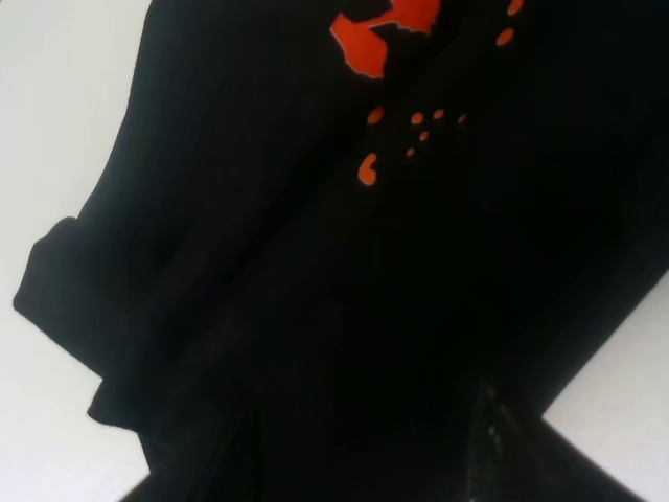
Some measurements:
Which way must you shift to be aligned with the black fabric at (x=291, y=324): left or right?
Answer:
Left
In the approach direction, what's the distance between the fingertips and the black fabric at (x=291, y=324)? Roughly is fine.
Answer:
6 cm
